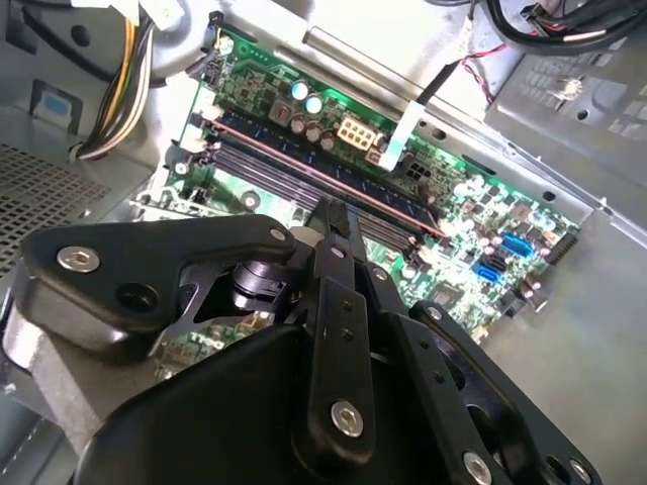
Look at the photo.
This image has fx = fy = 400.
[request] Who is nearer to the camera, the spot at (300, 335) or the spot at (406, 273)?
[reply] The spot at (300, 335).
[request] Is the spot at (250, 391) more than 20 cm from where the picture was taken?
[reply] No.
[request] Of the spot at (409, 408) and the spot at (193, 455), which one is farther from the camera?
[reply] The spot at (409, 408).
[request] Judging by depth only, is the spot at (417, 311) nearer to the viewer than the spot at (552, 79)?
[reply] Yes.
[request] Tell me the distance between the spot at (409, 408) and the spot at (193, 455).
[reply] 4.2 cm.
